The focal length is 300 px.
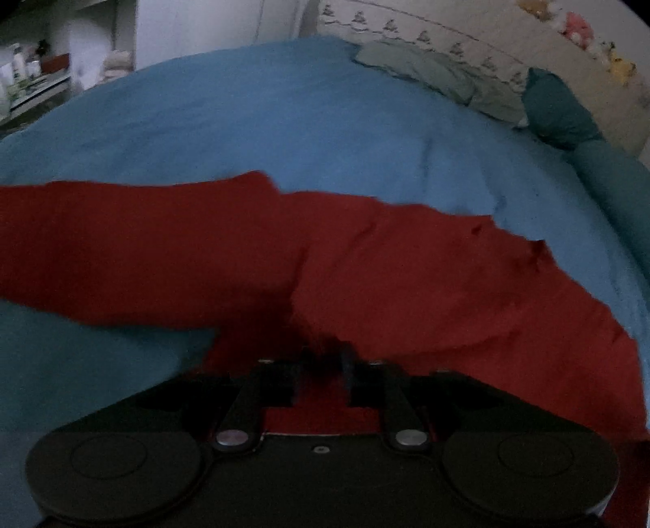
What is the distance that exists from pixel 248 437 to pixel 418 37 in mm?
1584

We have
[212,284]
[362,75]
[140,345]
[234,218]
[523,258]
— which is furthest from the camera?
[362,75]

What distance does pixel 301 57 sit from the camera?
67.7cm

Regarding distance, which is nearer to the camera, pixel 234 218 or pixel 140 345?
pixel 140 345

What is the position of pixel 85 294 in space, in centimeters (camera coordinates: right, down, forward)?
(-14.2, 0.7, 13.7)

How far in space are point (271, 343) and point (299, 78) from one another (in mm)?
564

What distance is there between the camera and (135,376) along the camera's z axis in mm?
122

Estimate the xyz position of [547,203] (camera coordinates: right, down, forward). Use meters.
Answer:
(0.388, -0.138, 0.410)

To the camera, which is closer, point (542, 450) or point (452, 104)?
point (542, 450)

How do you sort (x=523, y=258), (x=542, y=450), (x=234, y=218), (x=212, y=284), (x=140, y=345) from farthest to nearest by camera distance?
(x=523, y=258) > (x=234, y=218) > (x=212, y=284) > (x=140, y=345) > (x=542, y=450)

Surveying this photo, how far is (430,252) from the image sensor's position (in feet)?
0.724

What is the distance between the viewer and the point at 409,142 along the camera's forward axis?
0.386 meters

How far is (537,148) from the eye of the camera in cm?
73.6

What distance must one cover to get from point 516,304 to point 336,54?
41.26 inches

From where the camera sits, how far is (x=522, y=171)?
48.4 centimetres

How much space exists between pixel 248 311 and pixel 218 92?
0.390 meters

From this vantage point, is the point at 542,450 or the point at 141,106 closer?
the point at 542,450

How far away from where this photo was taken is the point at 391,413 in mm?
73

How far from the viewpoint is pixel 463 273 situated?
0.215 m

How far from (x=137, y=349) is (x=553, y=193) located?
0.695 m

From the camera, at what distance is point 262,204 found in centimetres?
21.4

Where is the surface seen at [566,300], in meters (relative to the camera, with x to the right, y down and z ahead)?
(0.243, 0.018, 0.233)
